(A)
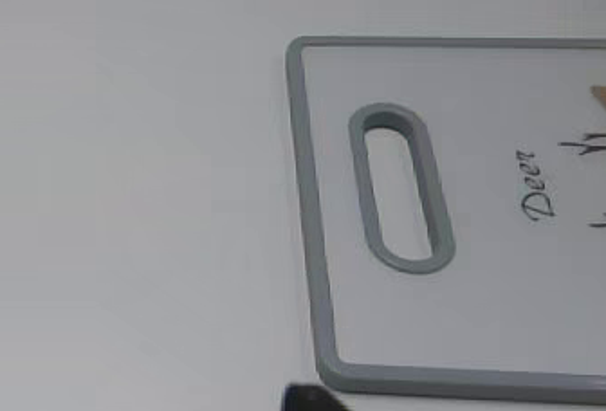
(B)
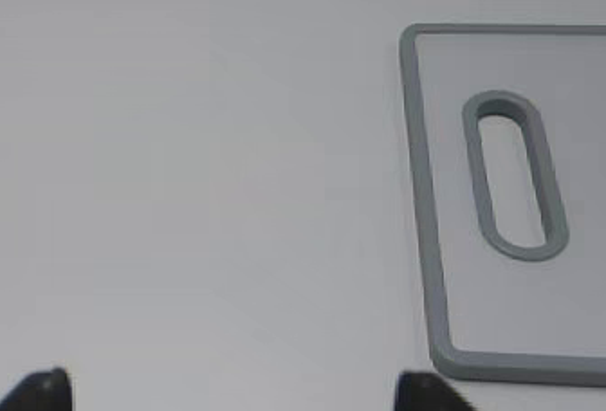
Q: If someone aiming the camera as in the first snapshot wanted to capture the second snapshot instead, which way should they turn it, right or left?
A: left
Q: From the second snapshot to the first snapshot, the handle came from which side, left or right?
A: right
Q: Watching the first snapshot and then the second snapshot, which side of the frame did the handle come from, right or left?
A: left
